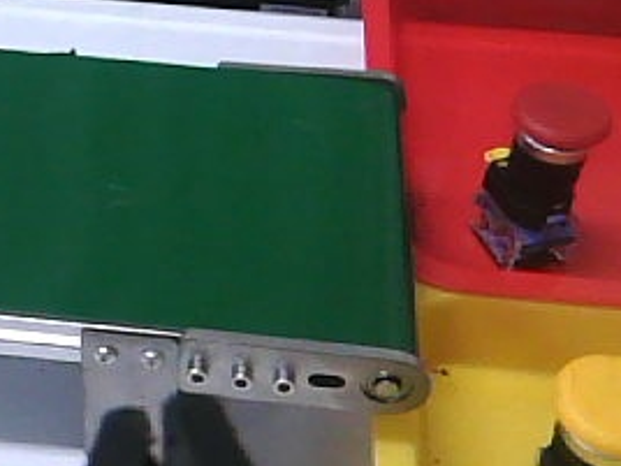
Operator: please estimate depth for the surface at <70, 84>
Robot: Its depth is about 0.460 m.
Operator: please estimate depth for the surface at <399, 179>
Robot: Its depth is about 0.441 m.
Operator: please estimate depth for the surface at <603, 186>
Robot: Its depth is about 0.554 m.
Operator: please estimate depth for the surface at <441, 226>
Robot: Its depth is about 0.524 m.
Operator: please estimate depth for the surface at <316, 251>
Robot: Its depth is about 0.406 m.
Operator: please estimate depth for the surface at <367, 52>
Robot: Its depth is about 0.571 m.
